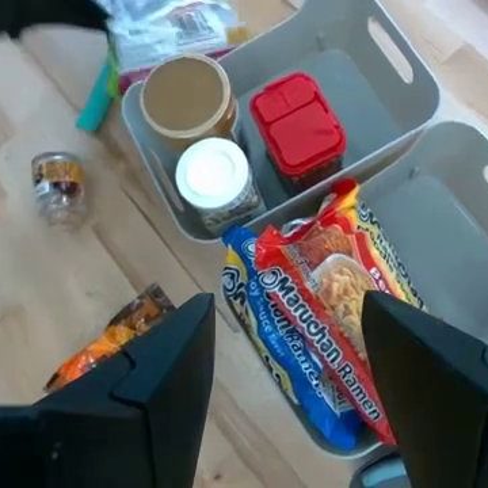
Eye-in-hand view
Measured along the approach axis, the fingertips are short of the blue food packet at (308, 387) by 8cm.
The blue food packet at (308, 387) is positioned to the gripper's right.
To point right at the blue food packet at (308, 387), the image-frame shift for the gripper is down.
